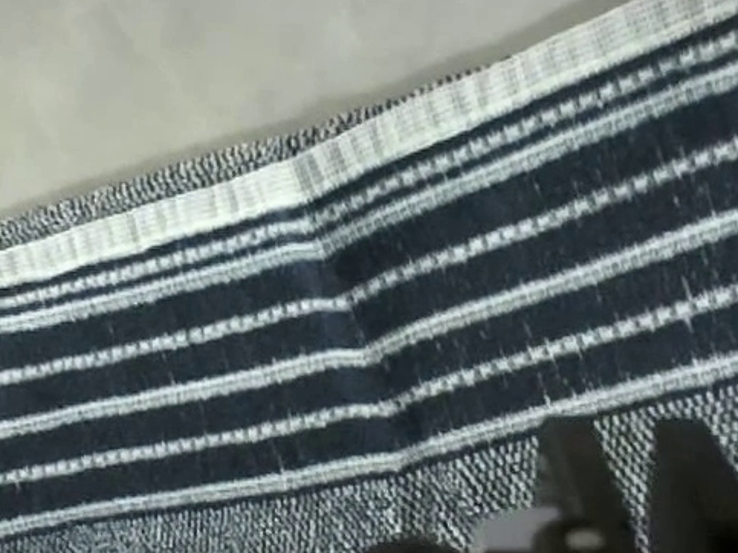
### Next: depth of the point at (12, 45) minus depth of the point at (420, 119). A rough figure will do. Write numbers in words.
Six centimetres.

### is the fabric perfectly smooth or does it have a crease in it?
it has a crease

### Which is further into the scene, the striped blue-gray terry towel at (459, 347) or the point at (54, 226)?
The point at (54, 226).

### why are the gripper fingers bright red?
they aren't red, they're dark

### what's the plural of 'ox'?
oxen

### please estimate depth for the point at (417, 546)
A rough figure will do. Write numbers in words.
Twelve centimetres.

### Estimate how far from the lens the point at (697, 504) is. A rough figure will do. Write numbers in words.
Fourteen centimetres.

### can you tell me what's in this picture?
a close-up of a dark and white woven cloth lying on a pale surface, with dark gripper fingers at the bottom right.

